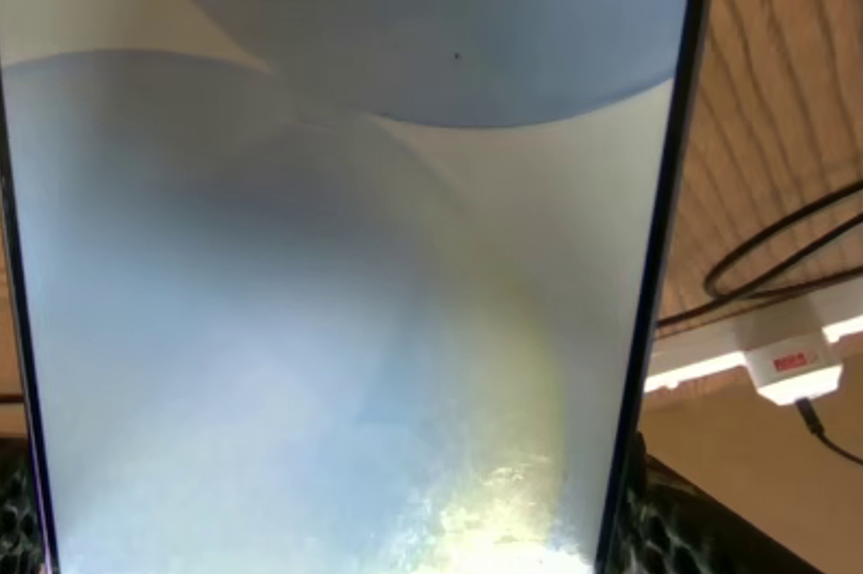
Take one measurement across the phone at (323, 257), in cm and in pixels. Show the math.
Physical size ≈ 7.1 cm
Edge pixels: (6, 255), (661, 261)
Apparent size = √((661 − 6)² + (261 − 255)²) = 655 px
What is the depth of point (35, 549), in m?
0.087
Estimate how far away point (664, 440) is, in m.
0.847
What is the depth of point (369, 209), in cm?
7.4
